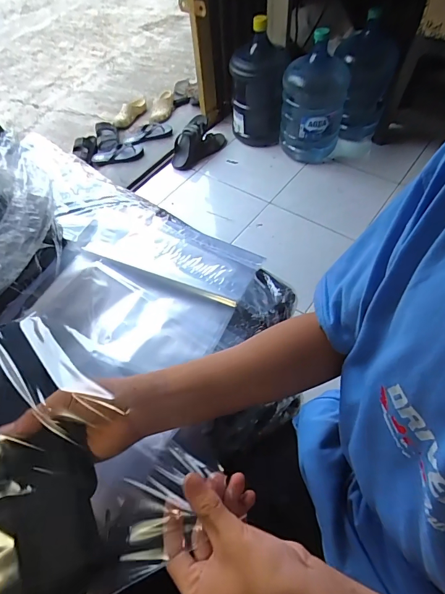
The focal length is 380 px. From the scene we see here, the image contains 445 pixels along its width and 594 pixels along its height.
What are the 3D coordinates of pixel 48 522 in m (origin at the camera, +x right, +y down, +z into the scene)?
(-0.137, 0.177, 0.295)

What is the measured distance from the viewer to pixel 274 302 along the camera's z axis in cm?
60.9

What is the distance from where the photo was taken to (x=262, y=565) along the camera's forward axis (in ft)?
0.838

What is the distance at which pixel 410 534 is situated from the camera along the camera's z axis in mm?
298

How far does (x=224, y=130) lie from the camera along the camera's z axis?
75.99 inches

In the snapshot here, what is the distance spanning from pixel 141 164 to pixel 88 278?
4.558ft

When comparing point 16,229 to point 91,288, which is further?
point 91,288

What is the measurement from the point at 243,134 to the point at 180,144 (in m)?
0.310

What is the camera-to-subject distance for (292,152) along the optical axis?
1718mm

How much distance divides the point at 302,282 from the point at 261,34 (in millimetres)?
983

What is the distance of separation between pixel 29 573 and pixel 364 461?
0.925 ft

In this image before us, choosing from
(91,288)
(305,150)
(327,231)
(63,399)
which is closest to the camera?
(63,399)

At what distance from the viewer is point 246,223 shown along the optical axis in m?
1.547

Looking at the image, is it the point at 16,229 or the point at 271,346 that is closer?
the point at 271,346

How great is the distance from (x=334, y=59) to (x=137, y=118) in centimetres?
112.1

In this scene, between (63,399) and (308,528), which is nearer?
(63,399)

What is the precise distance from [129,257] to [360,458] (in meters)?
0.471

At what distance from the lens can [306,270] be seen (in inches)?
55.43

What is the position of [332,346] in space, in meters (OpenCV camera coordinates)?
(0.113, 0.050, 0.386)

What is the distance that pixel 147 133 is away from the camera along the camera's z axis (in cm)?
197.6

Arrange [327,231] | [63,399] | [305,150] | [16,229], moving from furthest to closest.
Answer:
1. [305,150]
2. [327,231]
3. [16,229]
4. [63,399]

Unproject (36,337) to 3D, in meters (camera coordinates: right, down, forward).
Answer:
(-0.190, 0.041, 0.385)

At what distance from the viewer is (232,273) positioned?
62.0cm
